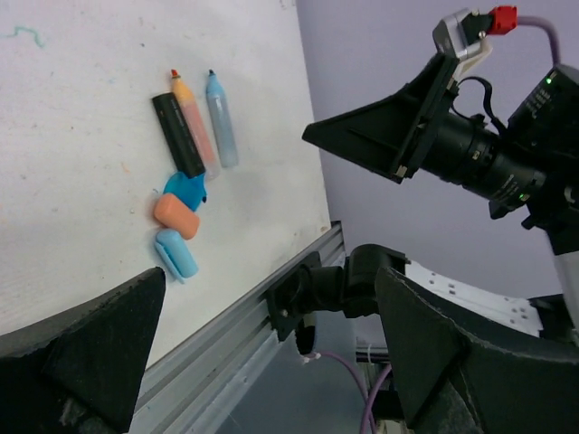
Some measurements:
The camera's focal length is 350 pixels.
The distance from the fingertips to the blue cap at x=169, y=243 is 15 cm.
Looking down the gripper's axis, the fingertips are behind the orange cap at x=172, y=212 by 11 cm.
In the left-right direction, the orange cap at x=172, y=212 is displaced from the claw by 9 cm to the left.
